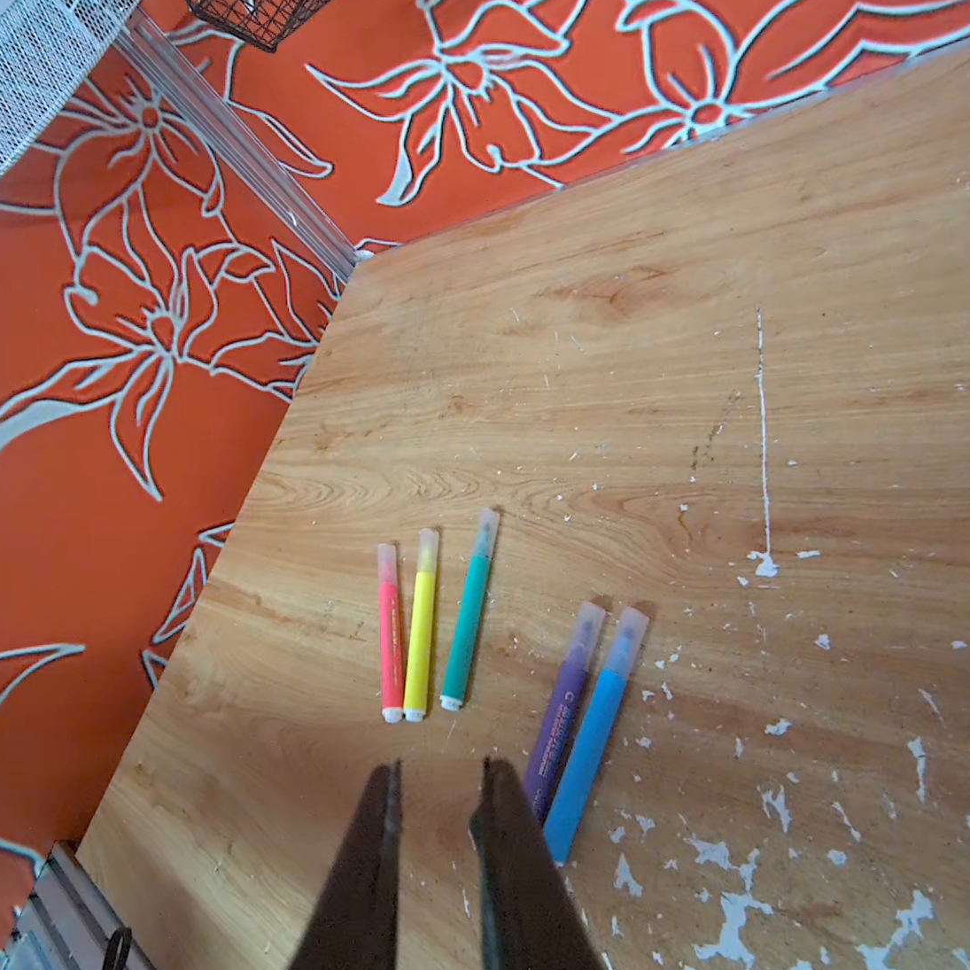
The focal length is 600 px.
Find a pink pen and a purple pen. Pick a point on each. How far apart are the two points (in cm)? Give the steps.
Pink pen: pixel (388, 549), depth ≈ 49.7 cm
Purple pen: pixel (578, 660), depth ≈ 34.9 cm
Gap in the image plane ≈ 13.0 cm
Depth gap = 49.7 - 34.9 = 14.8 cm
Distance = sqrt(gap in the image plane^2 + depth gap^2) = sqrt(13.0^2 + 14.8^2) = 19.7 cm
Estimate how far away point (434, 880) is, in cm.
34.9
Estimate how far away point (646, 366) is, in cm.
43.9
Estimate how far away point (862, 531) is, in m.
0.302
